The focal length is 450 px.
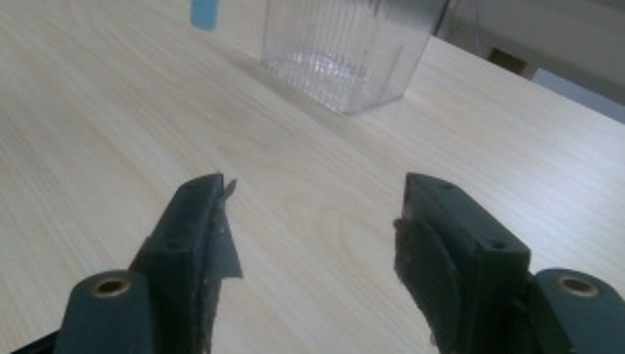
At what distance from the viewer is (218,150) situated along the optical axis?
0.27 metres

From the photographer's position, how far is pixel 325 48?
32.2 centimetres

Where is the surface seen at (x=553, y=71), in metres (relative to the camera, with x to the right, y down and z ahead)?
(0.796, -0.351, 1.565)

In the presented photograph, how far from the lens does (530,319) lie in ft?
0.23

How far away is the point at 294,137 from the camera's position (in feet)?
0.98

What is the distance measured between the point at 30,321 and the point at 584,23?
5.510 ft

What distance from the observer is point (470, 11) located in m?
1.66

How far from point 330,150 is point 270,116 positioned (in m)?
0.05

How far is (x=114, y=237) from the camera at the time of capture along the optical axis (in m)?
0.20

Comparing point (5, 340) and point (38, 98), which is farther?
point (38, 98)

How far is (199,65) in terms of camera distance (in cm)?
34.8

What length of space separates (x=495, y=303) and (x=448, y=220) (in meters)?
0.02

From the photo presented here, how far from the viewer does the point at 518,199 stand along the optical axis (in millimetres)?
299

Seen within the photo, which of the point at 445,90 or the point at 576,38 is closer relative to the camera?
the point at 445,90

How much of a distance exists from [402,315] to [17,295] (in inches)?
6.31

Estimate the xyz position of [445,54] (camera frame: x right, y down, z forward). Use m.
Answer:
(0.139, -0.128, 0.486)

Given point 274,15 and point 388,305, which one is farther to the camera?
point 274,15
